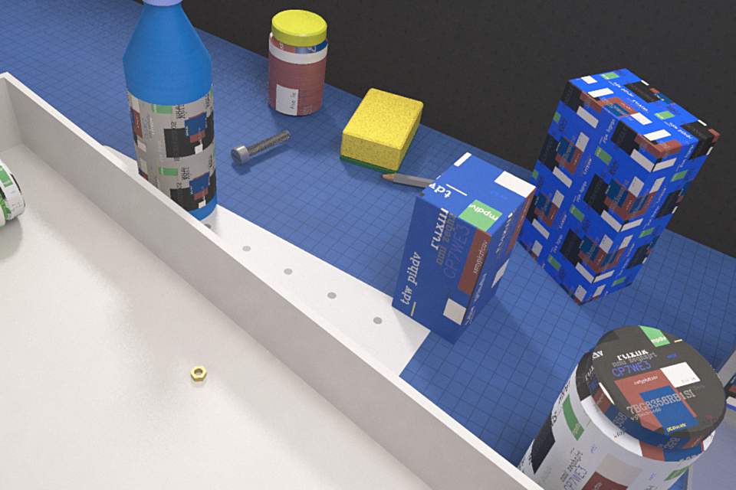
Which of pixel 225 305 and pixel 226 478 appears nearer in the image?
pixel 226 478

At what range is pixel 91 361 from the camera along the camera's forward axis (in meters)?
0.475

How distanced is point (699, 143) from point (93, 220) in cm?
49.2

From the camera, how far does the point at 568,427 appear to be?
364 millimetres

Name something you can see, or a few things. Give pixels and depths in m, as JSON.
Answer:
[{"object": "box", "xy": [609, 181], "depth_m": 0.512}, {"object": "sponge", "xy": [381, 132], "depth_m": 0.669}]

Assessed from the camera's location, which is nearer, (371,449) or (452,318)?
(371,449)

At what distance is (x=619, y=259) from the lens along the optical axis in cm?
55.5

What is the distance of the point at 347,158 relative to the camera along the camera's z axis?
68.2 cm

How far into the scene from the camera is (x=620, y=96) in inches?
20.19

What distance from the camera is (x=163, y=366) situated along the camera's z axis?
47.9cm

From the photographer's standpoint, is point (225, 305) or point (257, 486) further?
point (225, 305)

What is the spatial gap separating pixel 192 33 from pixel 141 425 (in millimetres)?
284

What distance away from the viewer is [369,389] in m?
0.430

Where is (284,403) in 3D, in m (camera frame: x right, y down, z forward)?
(-0.059, 0.113, 0.470)

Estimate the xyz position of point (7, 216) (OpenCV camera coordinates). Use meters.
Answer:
(-0.295, -0.024, 0.544)

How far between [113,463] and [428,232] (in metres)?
0.260

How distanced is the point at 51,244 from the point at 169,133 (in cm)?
14.0

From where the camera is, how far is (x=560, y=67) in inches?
29.04
